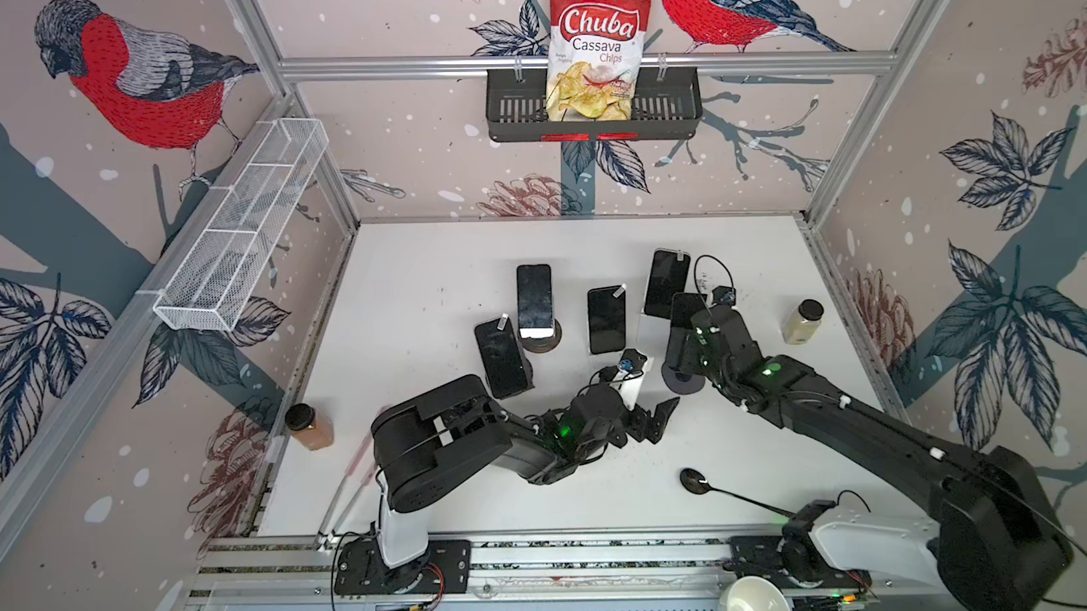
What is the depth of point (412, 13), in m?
0.909
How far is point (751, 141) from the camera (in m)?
1.125
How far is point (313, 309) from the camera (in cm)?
111.3
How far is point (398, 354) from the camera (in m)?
1.006
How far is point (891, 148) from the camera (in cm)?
98.9
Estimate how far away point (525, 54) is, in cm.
96.7
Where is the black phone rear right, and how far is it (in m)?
(662, 289), 0.976 m
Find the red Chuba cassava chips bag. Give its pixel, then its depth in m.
(596, 29), 0.844 m
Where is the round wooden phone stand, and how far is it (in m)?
(538, 340), 0.958 m
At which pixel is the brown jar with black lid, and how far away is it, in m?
(300, 417), 0.803 m
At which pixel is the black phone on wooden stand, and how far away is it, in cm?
(534, 282), 96.1 cm
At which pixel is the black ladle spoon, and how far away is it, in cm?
(693, 481), 81.0 cm
